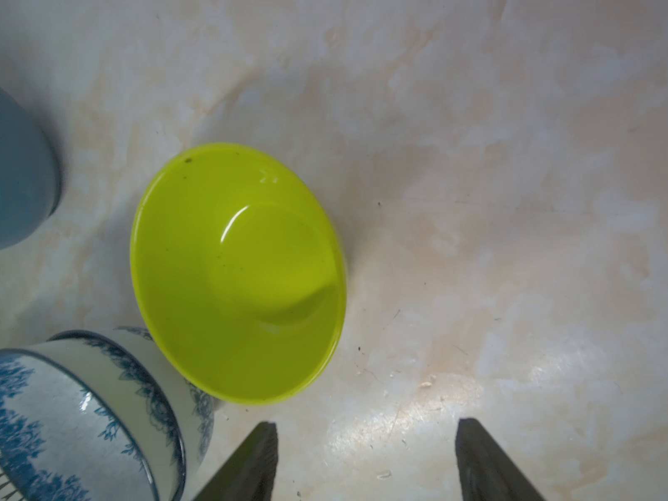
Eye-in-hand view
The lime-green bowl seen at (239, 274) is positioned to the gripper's left.
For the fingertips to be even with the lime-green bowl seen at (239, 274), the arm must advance 8.9 centimetres.
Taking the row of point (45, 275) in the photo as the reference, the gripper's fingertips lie below it.
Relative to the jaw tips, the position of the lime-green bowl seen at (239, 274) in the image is higher.
